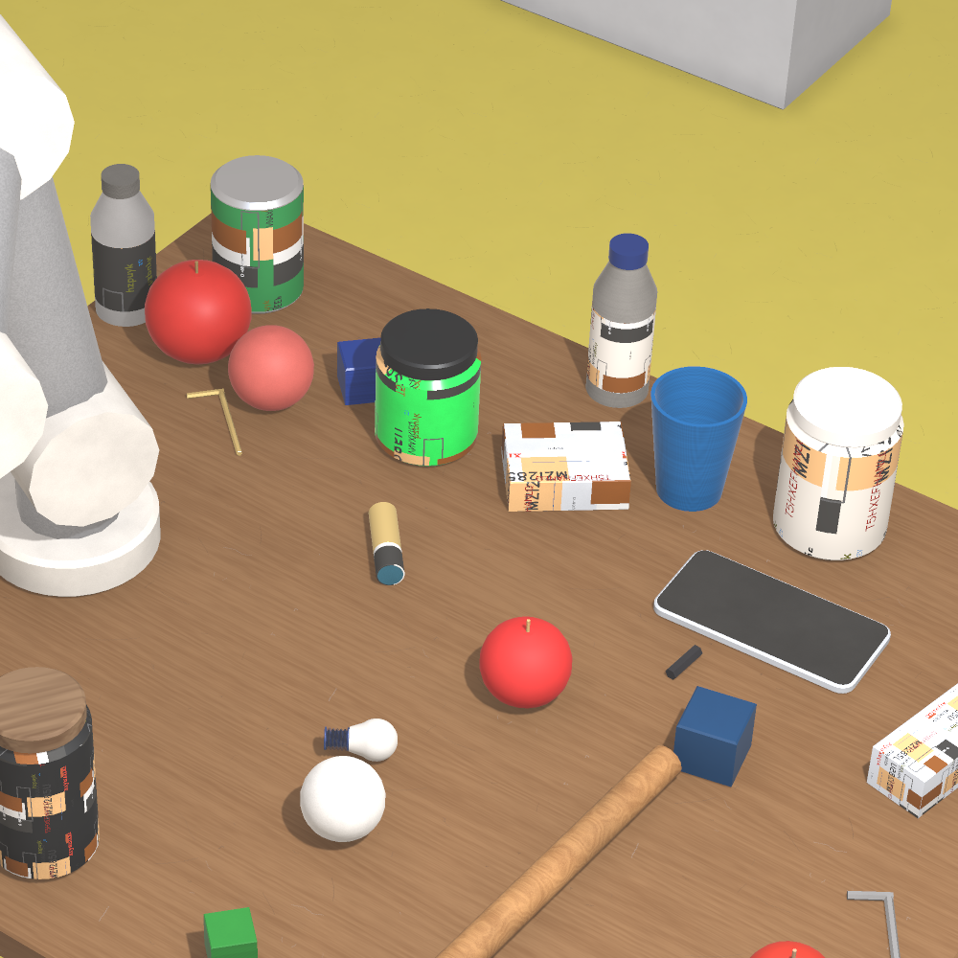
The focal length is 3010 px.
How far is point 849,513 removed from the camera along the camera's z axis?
2.203 m

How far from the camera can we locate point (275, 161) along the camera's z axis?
2418 millimetres

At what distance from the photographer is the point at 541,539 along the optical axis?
2.247 m

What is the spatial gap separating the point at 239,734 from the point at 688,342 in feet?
5.539

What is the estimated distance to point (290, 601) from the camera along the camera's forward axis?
2186 millimetres

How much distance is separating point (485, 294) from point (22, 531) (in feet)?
5.303

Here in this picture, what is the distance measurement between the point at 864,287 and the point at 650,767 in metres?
1.833

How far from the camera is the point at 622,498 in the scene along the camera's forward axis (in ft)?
7.441

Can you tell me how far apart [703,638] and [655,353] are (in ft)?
4.969

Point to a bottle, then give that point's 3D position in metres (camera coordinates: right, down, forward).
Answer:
(622, 326), at (0.110, -0.118, 2.316)

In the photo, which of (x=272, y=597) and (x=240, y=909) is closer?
(x=240, y=909)

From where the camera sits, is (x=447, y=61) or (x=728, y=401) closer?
(x=728, y=401)

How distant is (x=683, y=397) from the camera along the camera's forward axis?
2.274 m

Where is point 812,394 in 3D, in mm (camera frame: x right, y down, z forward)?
(243, -62, 2190)

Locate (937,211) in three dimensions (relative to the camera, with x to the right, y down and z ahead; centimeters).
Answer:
(59.6, -34.8, 391.1)

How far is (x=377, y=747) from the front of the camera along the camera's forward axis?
2047mm

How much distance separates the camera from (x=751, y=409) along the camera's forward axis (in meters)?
3.584

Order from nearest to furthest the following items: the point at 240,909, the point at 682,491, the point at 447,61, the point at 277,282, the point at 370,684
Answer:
the point at 240,909 → the point at 370,684 → the point at 682,491 → the point at 277,282 → the point at 447,61
